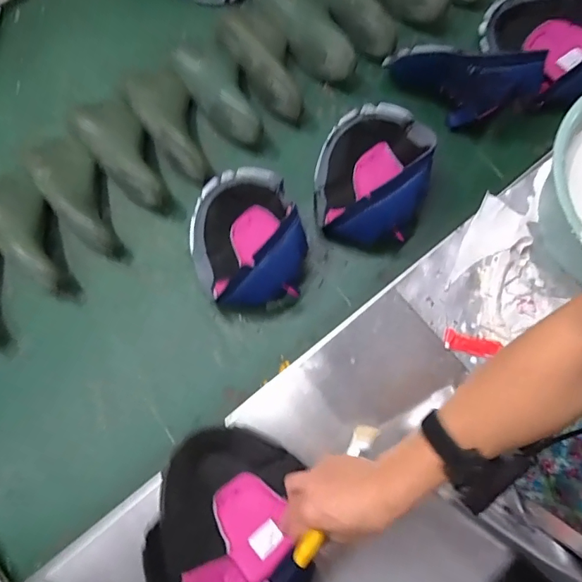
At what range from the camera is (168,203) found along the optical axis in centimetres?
68.6

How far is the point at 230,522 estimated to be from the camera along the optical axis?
0.51 m

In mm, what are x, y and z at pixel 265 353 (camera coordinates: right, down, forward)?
(-35, 88, 629)

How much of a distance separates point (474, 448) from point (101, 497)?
474 millimetres

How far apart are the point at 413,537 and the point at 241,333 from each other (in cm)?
33.9

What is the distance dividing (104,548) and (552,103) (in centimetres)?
93.2

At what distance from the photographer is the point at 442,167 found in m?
0.75

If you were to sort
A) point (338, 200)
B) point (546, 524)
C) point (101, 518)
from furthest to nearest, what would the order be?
1. point (338, 200)
2. point (101, 518)
3. point (546, 524)

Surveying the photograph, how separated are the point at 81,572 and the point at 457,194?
0.79 meters

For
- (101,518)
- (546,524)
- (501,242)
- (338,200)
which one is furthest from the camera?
(338,200)

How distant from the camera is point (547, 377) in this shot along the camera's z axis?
0.33 metres

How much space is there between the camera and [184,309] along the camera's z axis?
62.7 cm

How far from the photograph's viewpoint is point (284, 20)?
697 millimetres

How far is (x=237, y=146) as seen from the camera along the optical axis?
706mm

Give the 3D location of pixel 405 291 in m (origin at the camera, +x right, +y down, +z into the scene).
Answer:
(0.158, 0.000, 0.619)

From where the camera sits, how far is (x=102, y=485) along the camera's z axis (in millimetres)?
588

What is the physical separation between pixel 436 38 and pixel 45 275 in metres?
0.70

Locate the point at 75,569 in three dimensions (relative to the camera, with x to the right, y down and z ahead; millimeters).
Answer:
(-261, 338, 544)

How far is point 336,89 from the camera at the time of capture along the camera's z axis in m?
0.70

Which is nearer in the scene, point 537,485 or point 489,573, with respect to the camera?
point 489,573

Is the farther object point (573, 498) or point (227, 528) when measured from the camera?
point (573, 498)

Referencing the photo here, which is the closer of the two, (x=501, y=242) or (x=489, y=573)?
(x=489, y=573)

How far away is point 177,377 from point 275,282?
19.0cm
